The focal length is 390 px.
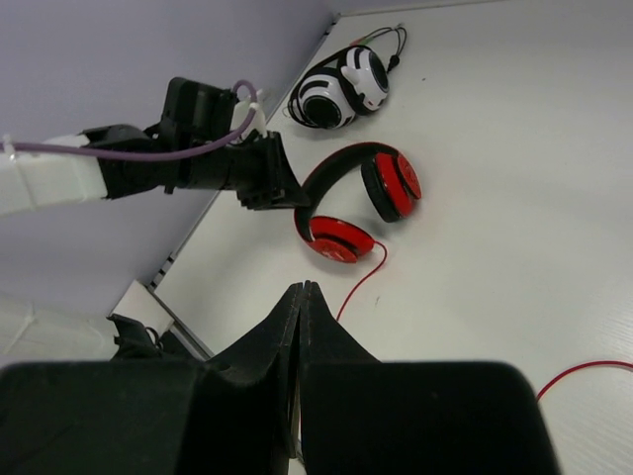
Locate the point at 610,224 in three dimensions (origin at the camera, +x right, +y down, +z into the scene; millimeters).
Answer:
(288, -16, 380)

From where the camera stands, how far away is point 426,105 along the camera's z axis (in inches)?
23.08

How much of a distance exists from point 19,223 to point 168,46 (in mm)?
395

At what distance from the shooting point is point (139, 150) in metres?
0.398

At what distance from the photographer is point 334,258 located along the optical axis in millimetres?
502

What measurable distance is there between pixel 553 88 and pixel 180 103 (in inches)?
17.65

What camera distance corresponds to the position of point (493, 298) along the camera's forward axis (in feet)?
1.340

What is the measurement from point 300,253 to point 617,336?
1.267ft

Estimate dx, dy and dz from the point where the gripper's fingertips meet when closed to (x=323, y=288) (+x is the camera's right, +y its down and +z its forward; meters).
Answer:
(0.013, 0.046, 0.384)

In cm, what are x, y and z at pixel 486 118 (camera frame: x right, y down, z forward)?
(22.3, -16.2, 51.7)

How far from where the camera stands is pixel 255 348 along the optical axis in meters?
0.084

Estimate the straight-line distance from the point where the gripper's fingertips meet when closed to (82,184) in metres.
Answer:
0.318

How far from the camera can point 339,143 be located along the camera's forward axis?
25.68 inches

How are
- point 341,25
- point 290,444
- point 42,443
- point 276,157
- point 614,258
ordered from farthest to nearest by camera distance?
point 341,25
point 276,157
point 614,258
point 290,444
point 42,443

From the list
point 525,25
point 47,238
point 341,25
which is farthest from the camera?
point 341,25

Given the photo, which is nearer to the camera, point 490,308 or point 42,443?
point 42,443

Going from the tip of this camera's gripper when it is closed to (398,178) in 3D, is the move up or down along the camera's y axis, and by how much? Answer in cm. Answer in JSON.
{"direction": "up", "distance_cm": 9.3}

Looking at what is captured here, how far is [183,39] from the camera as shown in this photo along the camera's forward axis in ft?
2.323

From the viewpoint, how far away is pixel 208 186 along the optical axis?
46.5 centimetres

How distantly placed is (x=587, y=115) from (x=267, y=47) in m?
0.622

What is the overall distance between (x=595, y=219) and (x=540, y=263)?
0.069 meters

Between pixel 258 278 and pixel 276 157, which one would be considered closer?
pixel 276 157

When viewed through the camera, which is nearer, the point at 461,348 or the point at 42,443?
the point at 42,443

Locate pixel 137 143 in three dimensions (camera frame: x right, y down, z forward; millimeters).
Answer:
(-185, -98, 397)

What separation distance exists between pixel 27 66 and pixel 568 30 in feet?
2.526

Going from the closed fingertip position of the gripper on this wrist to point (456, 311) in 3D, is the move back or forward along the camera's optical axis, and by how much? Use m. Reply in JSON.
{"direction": "forward", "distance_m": 0.274}

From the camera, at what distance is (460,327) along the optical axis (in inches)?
16.23
